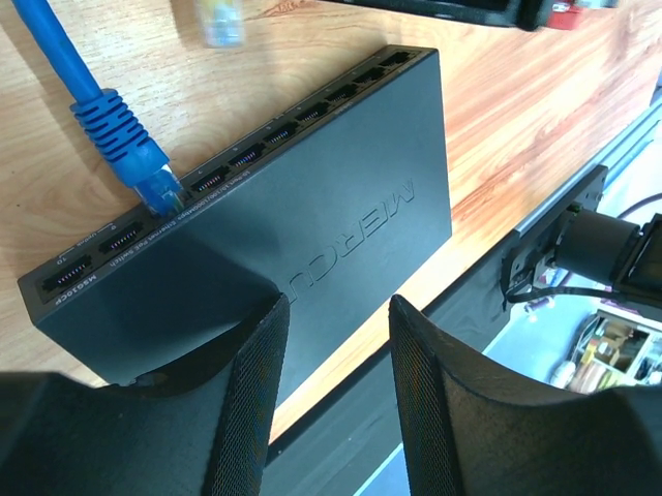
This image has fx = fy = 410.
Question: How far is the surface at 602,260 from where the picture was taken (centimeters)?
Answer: About 35.7cm.

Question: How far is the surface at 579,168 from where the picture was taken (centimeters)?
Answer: About 40.8cm.

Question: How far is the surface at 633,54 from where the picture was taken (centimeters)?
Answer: About 38.2cm.

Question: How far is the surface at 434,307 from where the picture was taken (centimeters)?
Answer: About 29.7cm.

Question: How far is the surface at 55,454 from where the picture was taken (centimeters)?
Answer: About 3.6cm.

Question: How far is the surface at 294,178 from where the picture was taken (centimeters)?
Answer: About 13.2cm.

